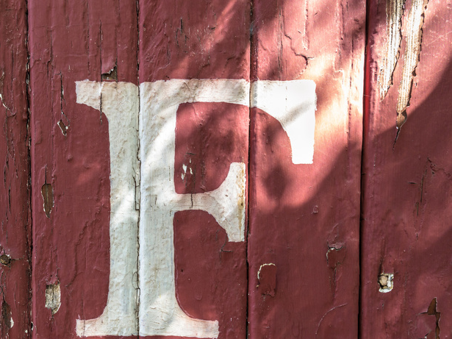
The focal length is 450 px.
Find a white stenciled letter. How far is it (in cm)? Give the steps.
Pixel: (164, 194)
Edges: (109, 333), (222, 79)
Span in the image = sqrt((222 - 109)^2 + (333 - 79)^2) = 278 px
Real span ≈ 27.5 cm
Depth = focal length * real span / span in the image = 450 * 27.5 / 278 = 44.5 cm
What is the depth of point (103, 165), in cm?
44.9
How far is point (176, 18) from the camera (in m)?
0.445
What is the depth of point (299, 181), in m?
0.451
